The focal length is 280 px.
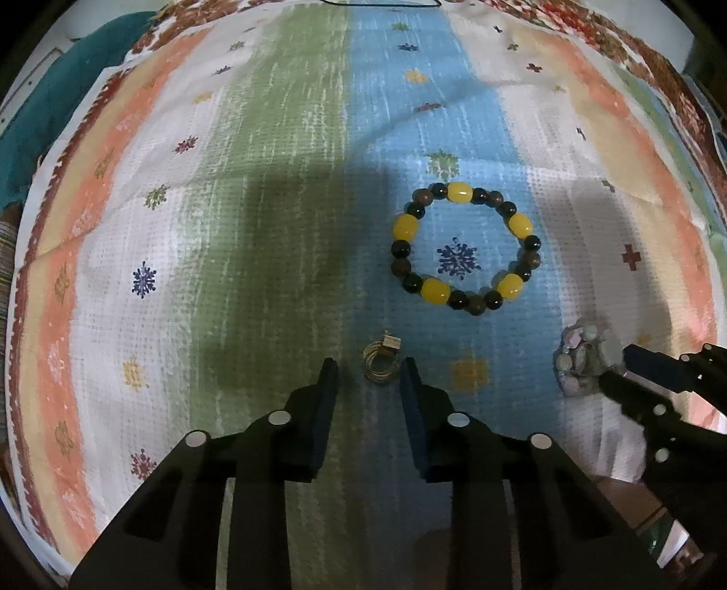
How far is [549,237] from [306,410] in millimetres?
154

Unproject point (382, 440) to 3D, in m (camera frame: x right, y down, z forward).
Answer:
(0.006, 0.064, 0.115)

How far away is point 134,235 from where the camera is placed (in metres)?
0.14

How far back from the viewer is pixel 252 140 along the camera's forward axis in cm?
15.6

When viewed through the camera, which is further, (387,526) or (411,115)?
(411,115)

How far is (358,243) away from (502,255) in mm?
76

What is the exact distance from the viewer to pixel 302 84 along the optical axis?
0.559 ft

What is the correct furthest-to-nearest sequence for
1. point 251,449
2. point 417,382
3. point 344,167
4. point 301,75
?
point 301,75 → point 344,167 → point 417,382 → point 251,449

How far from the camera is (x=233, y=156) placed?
0.15 m

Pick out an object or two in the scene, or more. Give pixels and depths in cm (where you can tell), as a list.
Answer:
- beaded bracelet [464,252]
- striped cloth [282,191]: 14.6 cm
- gold ring [382,363]

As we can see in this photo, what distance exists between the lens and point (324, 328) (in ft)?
0.42

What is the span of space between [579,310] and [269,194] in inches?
7.50

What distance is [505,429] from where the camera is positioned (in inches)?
4.57

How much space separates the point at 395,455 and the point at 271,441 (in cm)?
6.8

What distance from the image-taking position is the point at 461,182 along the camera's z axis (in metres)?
0.14

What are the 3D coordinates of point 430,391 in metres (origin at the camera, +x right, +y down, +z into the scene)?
(0.021, 0.032, 0.092)

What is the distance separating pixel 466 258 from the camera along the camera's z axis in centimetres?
13.6
